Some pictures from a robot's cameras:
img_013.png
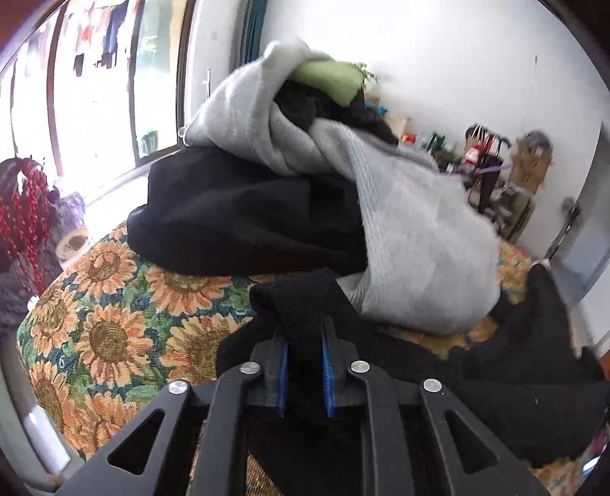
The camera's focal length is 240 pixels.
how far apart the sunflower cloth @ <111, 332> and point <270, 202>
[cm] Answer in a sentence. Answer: Measured point to point, the sunflower cloth @ <111, 332> and point <270, 202> are 18.0 cm apart.
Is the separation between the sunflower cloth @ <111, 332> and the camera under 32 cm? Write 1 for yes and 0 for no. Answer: 1
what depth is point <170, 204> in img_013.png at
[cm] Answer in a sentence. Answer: Relative to the camera, point <170, 204> in img_013.png sits at a depth of 18.7 cm.
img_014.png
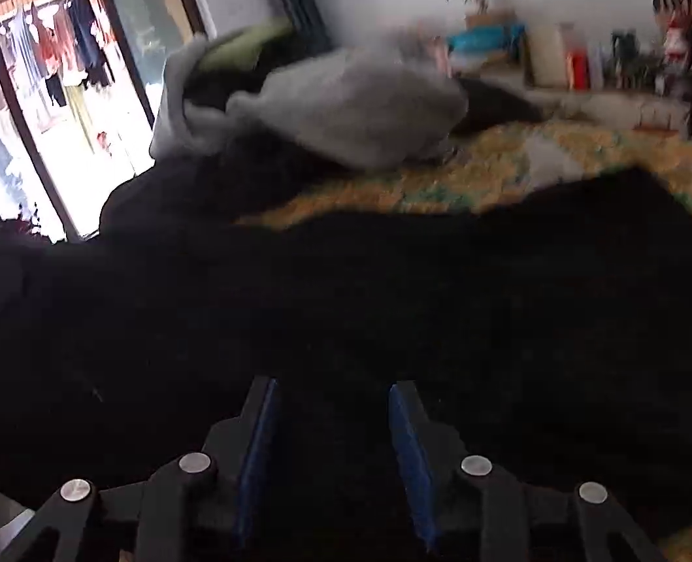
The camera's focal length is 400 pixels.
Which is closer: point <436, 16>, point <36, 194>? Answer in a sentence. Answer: Weighing point <436, 16> against point <36, 194> for camera distance, the nearer is point <36, 194>.
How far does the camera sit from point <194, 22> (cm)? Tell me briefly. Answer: Along the camera's viewing axis, point <194, 22> is 217.4 cm out.
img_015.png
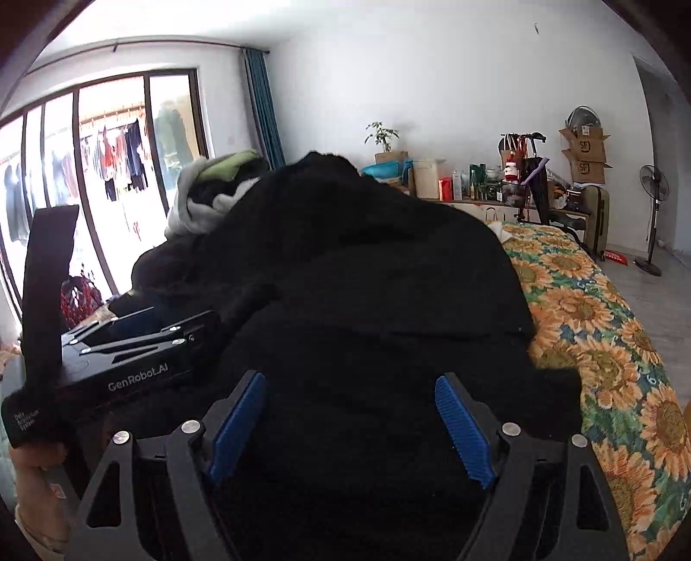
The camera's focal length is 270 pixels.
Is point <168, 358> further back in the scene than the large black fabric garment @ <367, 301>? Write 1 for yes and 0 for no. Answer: 0
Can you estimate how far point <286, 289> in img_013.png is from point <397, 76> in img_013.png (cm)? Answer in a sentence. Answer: Point <397, 76> in img_013.png and point <286, 289> in img_013.png are 260.1 cm apart.
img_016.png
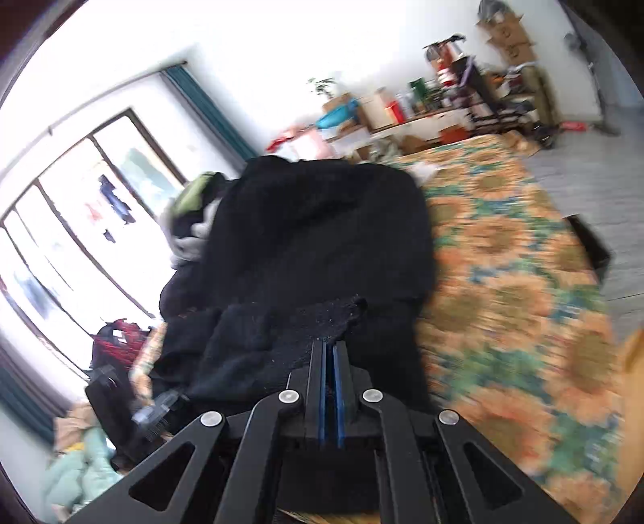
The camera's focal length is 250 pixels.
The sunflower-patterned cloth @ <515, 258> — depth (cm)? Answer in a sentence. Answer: Relative to the camera, the sunflower-patterned cloth @ <515, 258> sits at a depth of 15.6 cm.
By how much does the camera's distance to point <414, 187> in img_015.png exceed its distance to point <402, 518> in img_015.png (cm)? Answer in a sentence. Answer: Point <414, 187> in img_015.png is more remote from the camera than point <402, 518> in img_015.png by 203.5 cm.
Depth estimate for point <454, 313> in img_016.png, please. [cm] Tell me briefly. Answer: Point <454, 313> in img_016.png is at a depth of 16.0 cm.
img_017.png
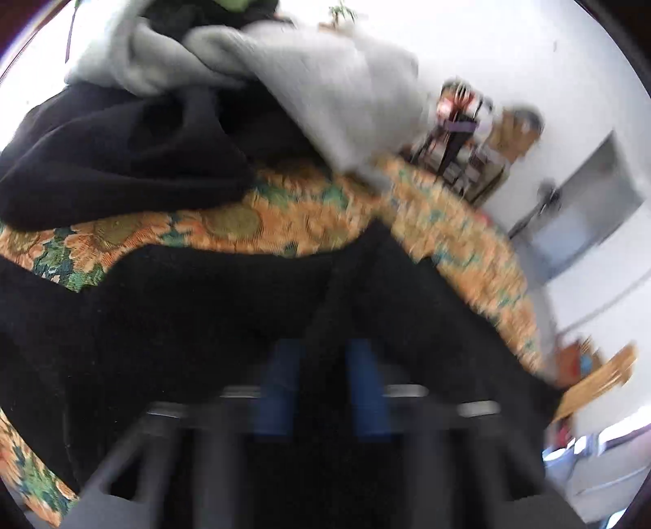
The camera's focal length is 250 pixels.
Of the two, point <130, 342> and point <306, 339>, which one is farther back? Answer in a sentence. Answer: Comparing how far point <130, 342> and point <306, 339> are from the camera, the farther is point <306, 339>.
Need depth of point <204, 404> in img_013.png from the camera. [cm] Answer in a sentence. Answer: From where the picture was taken, point <204, 404> in img_013.png is about 6.2 cm away.
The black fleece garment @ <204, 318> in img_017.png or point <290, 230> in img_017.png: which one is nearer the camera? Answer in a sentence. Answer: Weighing the black fleece garment @ <204, 318> in img_017.png against point <290, 230> in img_017.png for camera distance, the nearer is the black fleece garment @ <204, 318> in img_017.png.
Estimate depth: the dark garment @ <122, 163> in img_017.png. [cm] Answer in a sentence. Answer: Along the camera's viewing axis, the dark garment @ <122, 163> in img_017.png is 8.9 cm out.
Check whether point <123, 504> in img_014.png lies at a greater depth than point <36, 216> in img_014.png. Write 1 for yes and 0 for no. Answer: 0
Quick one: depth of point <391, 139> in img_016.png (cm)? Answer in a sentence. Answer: Relative to the camera, point <391, 139> in img_016.png sits at a depth of 183.1 cm.
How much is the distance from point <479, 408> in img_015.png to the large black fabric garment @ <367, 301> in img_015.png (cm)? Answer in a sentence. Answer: As the crow flies, point <479, 408> in img_015.png to the large black fabric garment @ <367, 301> in img_015.png is 15.5 cm.
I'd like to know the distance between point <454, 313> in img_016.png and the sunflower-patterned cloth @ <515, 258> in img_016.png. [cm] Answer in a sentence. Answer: Point <454, 313> in img_016.png and the sunflower-patterned cloth @ <515, 258> in img_016.png are 7.4 cm apart.
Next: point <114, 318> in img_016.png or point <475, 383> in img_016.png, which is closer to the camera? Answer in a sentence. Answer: Between point <114, 318> in img_016.png and point <475, 383> in img_016.png, the one that comes first in depth is point <475, 383> in img_016.png.
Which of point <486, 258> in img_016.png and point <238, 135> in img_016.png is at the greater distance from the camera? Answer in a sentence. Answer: Comparing how far point <486, 258> in img_016.png and point <238, 135> in img_016.png are from the camera, the farther is point <238, 135> in img_016.png.
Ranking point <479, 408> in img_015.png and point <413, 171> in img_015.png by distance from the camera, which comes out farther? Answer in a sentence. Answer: Of the pair point <479, 408> in img_015.png and point <413, 171> in img_015.png, the one farther out is point <413, 171> in img_015.png.
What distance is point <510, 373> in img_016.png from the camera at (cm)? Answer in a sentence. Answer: As far as I can tell, point <510, 373> in img_016.png is 10.8 cm from the camera.
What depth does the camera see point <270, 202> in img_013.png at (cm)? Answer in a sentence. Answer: The range from the camera to point <270, 202> in img_013.png is 20.2 cm.
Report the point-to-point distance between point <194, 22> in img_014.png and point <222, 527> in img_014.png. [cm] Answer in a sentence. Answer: distance from point <194, 22> in img_014.png to point <222, 527> in img_014.png is roughly 294.3 cm
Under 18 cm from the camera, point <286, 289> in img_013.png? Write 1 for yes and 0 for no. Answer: 1
